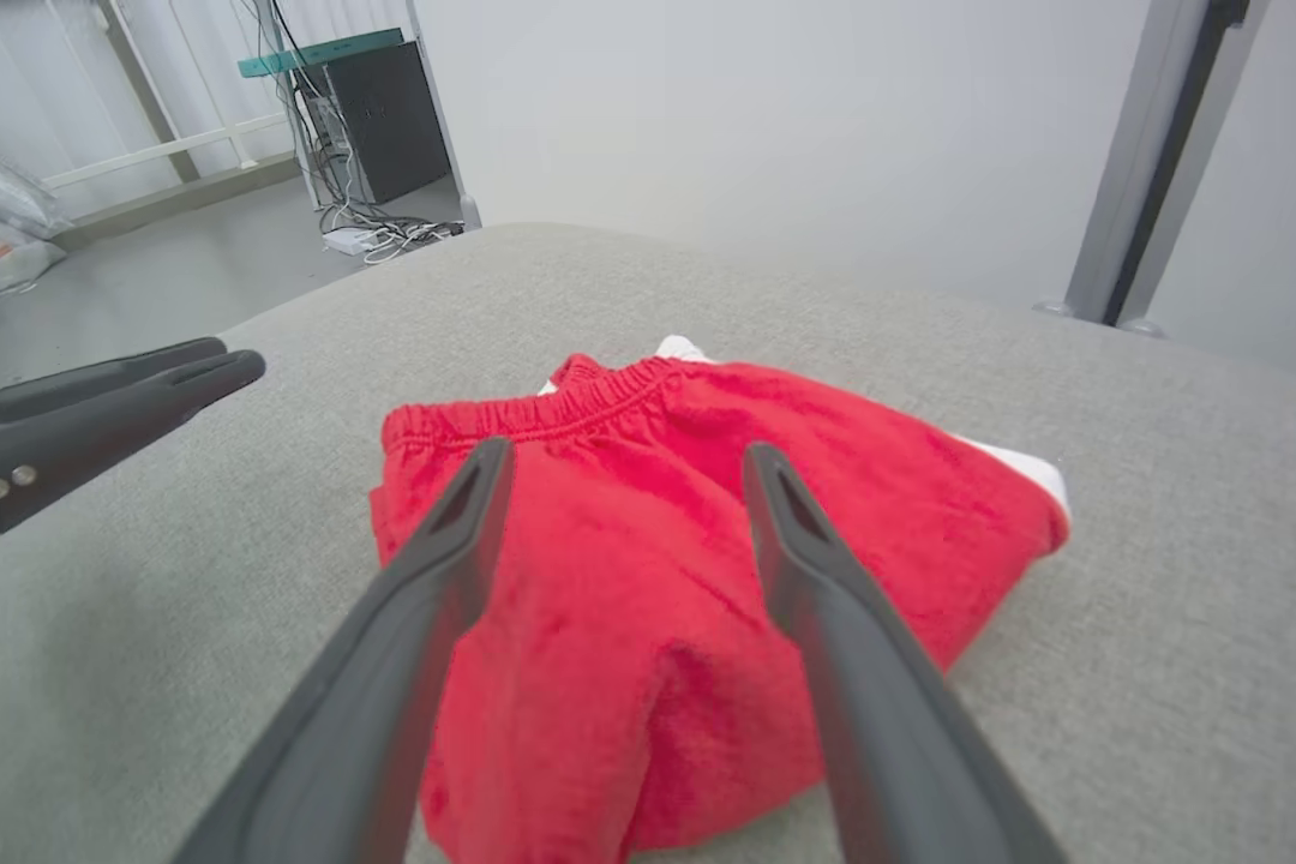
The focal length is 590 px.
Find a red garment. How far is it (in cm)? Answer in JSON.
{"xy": [601, 751], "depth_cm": 11.2}
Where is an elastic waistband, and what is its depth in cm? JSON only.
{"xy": [532, 418], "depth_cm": 20.2}
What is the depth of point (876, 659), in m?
0.067
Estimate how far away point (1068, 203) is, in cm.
50.4
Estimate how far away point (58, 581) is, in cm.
22.4
